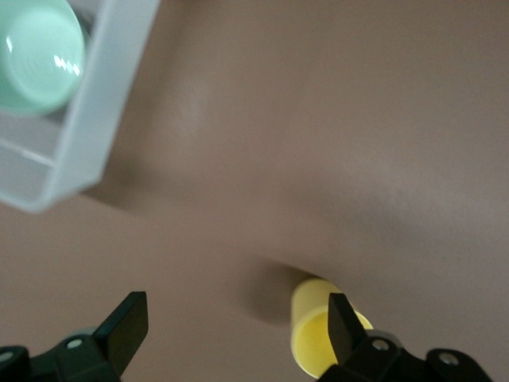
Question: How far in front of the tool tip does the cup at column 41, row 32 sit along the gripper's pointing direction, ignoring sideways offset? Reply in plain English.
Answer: Roughly 0.164 metres ahead of the tips.

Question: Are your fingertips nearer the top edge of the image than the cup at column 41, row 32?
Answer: No.

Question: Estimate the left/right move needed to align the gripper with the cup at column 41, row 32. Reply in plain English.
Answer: From here, 0.208 metres left.

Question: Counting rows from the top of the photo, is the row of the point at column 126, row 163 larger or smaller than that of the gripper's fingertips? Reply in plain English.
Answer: The row number is smaller for the point at column 126, row 163.

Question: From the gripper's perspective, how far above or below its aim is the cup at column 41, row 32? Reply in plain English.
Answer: 0.213 metres up.

